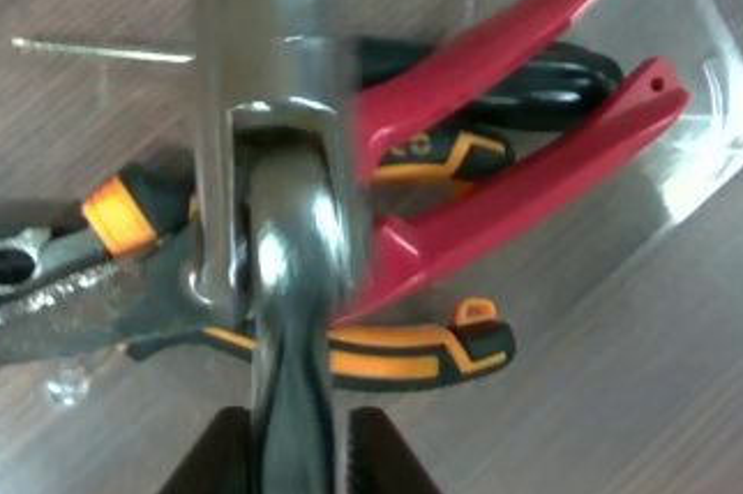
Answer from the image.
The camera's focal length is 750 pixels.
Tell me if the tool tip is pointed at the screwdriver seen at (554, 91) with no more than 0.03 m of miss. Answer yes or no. no
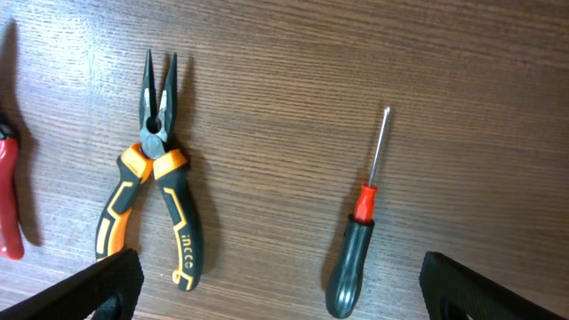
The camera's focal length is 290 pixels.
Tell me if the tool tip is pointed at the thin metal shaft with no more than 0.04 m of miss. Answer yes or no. no
